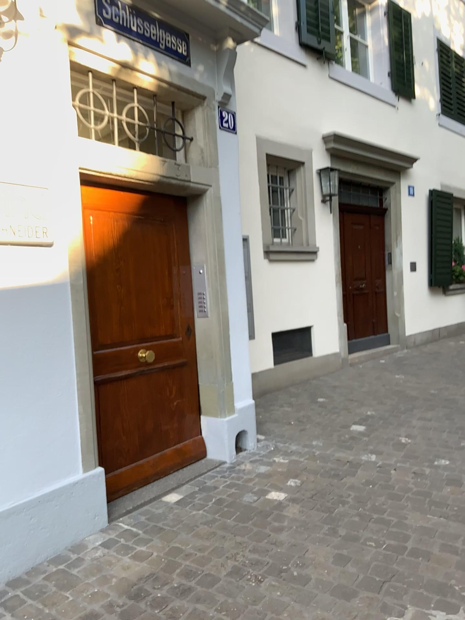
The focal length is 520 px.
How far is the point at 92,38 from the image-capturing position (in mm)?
2709

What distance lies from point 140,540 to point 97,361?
3.31 feet

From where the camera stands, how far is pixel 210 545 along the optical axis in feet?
7.79

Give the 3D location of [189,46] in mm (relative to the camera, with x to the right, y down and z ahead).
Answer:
(-276, -1668, 3357)

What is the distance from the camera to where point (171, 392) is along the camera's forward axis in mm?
3424

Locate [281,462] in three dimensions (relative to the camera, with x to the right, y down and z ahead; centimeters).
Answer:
(32, 101, 330)

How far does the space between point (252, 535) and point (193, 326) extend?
1.48m

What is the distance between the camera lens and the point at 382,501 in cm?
269

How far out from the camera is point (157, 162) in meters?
3.08

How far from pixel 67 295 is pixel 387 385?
11.0ft

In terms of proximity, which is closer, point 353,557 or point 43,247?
point 353,557

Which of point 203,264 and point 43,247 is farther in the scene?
point 203,264

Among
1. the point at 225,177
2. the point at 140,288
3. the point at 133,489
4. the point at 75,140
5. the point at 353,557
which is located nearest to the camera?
the point at 353,557

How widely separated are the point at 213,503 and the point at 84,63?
2.47m

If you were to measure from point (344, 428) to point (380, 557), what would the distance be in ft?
5.34

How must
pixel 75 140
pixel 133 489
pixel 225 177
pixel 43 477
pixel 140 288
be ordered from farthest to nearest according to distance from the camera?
1. pixel 225 177
2. pixel 140 288
3. pixel 133 489
4. pixel 75 140
5. pixel 43 477

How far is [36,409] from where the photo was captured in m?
2.40

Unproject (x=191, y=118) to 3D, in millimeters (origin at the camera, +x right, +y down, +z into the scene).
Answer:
(-272, -1251, 3508)

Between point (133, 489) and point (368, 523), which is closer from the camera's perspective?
point (368, 523)

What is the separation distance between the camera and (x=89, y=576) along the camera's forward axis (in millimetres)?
2199

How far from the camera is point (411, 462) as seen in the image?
3.16 m

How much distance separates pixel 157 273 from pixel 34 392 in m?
1.22

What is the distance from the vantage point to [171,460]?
3.32 metres
